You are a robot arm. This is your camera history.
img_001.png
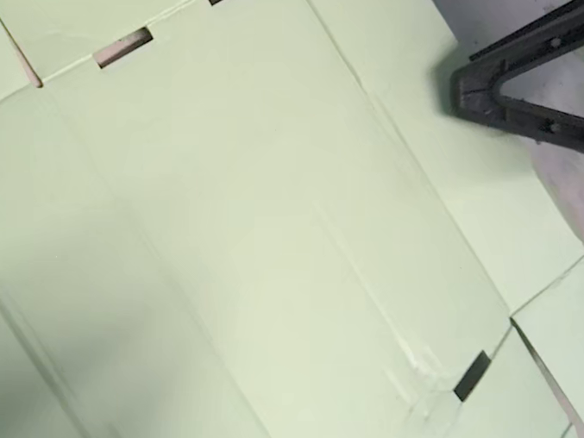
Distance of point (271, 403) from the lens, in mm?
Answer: 170 mm
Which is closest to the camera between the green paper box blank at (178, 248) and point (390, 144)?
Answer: the green paper box blank at (178, 248)
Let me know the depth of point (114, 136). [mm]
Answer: 156 mm
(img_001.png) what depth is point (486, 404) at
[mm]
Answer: 232 mm
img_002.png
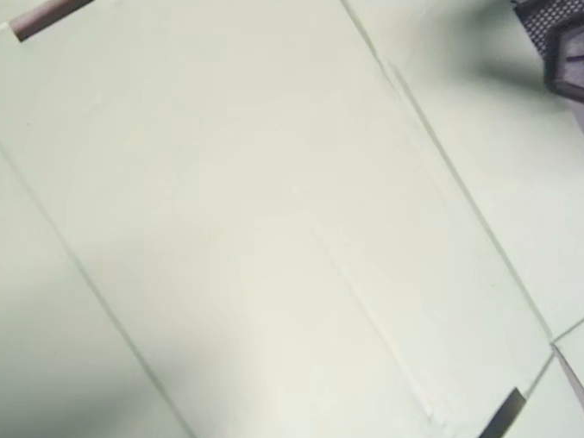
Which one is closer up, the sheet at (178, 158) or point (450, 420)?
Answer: the sheet at (178, 158)
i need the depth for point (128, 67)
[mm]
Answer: 131 mm
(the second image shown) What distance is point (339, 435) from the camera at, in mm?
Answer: 151 mm
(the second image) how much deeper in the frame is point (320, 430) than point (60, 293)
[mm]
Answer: 36 mm
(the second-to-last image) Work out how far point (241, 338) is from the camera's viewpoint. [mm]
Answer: 168 mm
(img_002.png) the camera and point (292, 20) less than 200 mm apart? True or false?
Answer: true
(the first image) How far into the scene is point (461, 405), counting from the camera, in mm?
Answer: 223 mm
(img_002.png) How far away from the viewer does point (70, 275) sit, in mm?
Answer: 113 mm
